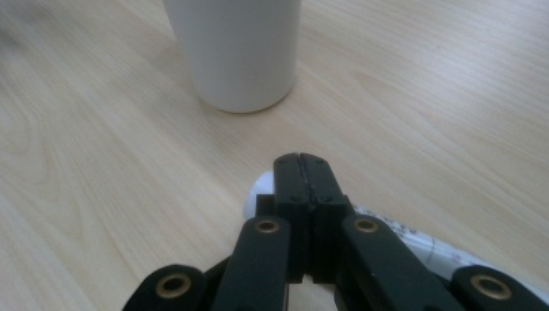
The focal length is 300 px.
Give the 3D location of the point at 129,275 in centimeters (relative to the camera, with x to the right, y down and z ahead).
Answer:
(-6.9, 5.7, 13.7)

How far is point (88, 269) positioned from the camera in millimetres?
139

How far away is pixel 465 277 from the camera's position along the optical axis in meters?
0.06

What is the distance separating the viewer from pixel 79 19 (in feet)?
0.82

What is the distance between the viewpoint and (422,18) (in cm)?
24.1

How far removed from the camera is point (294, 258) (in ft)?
0.26

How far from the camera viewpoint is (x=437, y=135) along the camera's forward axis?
18.0cm

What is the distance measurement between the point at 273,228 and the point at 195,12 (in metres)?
0.10

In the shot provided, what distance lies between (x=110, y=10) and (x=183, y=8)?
17.9 cm

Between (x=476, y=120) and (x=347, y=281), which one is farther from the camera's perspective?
(x=476, y=120)

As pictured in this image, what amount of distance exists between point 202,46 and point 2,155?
0.14 m

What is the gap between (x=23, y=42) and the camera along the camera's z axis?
9.26 inches

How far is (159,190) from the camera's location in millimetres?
161

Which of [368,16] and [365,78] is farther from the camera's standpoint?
[368,16]

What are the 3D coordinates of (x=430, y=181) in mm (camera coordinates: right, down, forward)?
(86, 14, 163)

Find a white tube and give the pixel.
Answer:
[418, 246]

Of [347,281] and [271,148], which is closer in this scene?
[347,281]

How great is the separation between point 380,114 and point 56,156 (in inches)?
7.93
